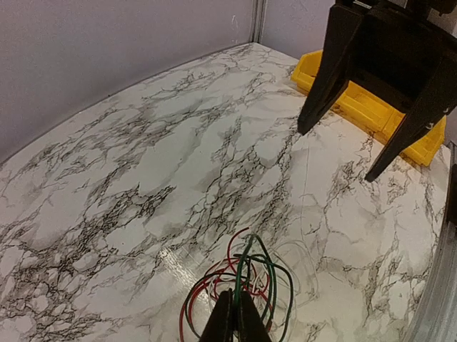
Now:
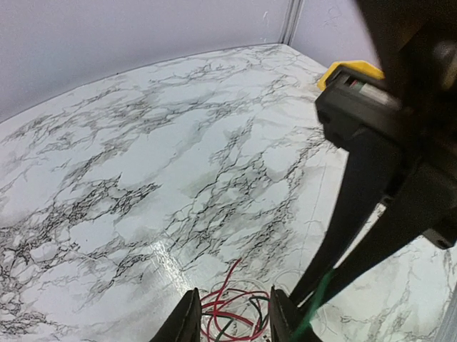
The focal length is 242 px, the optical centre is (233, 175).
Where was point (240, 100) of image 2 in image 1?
[226, 103]
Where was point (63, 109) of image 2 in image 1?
[69, 136]
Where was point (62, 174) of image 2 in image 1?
[85, 193]
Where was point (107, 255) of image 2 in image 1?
[144, 251]
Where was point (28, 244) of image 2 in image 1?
[69, 258]
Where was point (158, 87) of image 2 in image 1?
[151, 103]
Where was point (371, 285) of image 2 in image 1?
[363, 238]
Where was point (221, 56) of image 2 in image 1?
[200, 64]
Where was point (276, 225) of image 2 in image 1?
[276, 202]
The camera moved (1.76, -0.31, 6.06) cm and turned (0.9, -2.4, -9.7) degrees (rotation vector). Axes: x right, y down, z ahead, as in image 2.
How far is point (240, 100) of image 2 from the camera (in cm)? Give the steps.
Same point in image 1: (226, 103)
Lens distortion: small
Corrected for the turn = (226, 103) rotated by (-0.9, 2.4, 9.7) degrees = (248, 108)
Shift in x = 248 - 240 = 8 px, too small to triangulate
Estimated depth ≈ 42.4 cm
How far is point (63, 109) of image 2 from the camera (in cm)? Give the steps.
Same point in image 1: (69, 136)
Lens distortion: too large to triangulate
Estimated depth ≈ 35.8 cm
